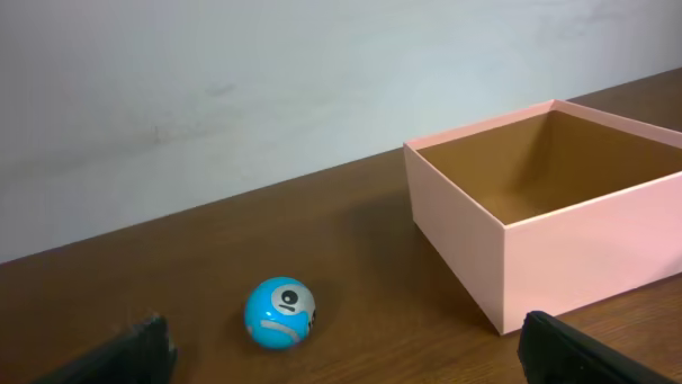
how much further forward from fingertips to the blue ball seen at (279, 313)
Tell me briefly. About 0.148 meters.
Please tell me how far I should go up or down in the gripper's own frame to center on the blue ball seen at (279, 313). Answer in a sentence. The gripper should go 0.130 meters down.
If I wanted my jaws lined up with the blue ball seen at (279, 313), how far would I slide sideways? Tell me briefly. Approximately 0.055 meters to the left.
